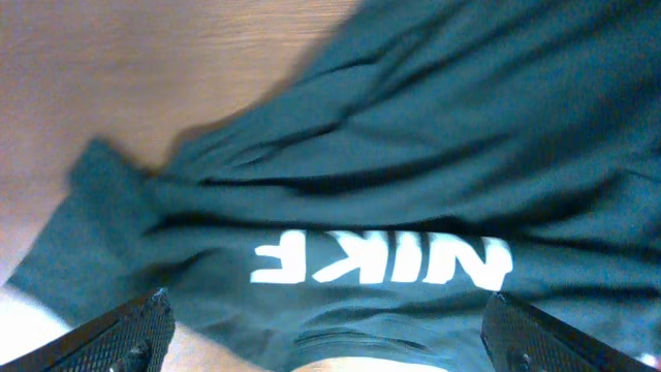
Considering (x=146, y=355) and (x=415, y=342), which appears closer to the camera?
(x=146, y=355)

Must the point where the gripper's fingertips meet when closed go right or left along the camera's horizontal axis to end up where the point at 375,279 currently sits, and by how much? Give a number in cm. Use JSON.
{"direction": "right", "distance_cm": 5.0}

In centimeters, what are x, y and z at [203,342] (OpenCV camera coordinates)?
(-13.1, 16.7, 35.2)

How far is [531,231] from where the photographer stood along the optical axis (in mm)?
343

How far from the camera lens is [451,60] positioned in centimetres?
35.7

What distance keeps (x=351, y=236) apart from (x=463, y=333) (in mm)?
152

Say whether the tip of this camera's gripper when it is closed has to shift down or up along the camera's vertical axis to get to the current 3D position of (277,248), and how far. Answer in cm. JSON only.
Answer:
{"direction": "down", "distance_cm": 3.2}

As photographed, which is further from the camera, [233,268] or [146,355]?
[233,268]

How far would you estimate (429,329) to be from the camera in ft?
1.14

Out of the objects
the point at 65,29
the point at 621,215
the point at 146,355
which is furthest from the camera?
the point at 65,29

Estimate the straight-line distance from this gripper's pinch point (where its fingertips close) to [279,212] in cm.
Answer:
26.6

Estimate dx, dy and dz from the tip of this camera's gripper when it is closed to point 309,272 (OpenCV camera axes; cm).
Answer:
(-1.9, 5.6, 25.5)

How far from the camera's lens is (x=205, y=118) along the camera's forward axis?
361 millimetres

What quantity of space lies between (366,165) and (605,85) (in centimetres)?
26.4

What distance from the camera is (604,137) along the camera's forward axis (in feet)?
1.11

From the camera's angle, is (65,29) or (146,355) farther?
(65,29)

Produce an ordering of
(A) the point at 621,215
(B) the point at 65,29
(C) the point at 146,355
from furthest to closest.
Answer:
(B) the point at 65,29
(A) the point at 621,215
(C) the point at 146,355

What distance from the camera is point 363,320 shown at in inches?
13.76

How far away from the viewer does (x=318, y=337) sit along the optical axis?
0.35m

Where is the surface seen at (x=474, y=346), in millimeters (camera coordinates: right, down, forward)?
(151, 167, 342)

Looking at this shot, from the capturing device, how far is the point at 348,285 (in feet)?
1.15

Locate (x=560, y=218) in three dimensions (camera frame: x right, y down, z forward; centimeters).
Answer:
(24.1, 3.5, 34.4)

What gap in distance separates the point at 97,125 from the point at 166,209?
0.397 feet

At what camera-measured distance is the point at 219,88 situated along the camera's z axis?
14.26 inches

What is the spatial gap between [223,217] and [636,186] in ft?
1.38

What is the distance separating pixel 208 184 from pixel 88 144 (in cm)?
14.1

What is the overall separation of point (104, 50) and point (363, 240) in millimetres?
351
